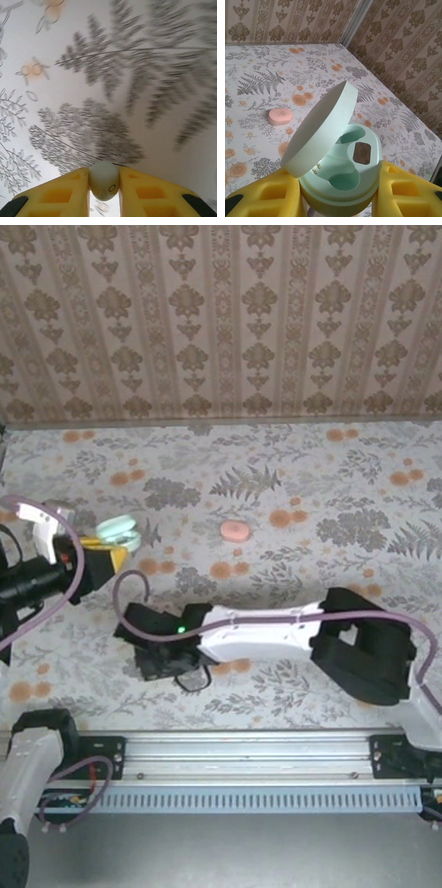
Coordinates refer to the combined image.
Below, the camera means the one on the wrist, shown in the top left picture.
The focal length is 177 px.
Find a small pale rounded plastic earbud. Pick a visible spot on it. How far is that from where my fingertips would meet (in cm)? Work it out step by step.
Where the fingertips would meet: at (104, 175), depth ≈ 9.3 cm
Small pale rounded plastic earbud: at (104, 175), depth ≈ 8.0 cm
Ahead = object depth - fingertip depth = 8.0 - 9.3 = -1.3 cm
Right of the fingertips ≈ 0.0 cm
Down from the fingertips ≈ -0.5 cm
Straight-line distance = √(ahead² + right² + down²) = √((-1.3)² + 0.0² + (-0.5)²) = 1.4 cm
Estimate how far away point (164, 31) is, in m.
0.08
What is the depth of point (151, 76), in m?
0.09
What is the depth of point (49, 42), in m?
0.10
